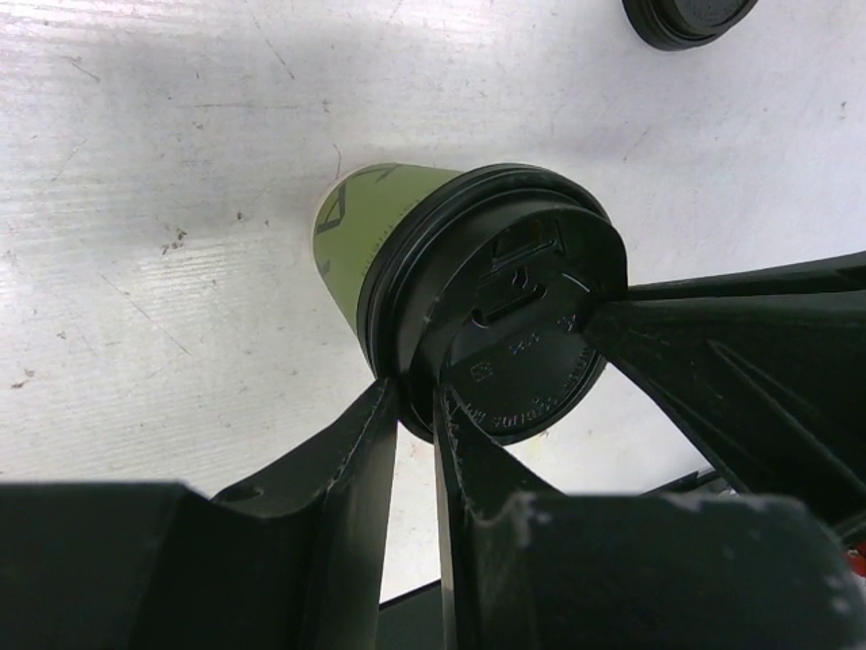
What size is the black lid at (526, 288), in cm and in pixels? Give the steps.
Actual size ≈ 7.7 cm
Opposite edges: (376, 373), (617, 238)
Size in the image = √((617 - 376)² + (373 - 238)²) = 276 px
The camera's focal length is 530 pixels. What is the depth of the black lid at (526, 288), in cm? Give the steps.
Depth = focal length × actual size / size in the image = 530 × 7.7 / 276 = 14.8 cm
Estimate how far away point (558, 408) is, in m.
0.174
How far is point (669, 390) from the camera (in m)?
0.146
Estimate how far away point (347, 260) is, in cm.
17.1
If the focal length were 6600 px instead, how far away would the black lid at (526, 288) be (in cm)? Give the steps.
Depth = focal length × actual size / size in the image = 6600 × 7.7 / 276 = 184.1 cm
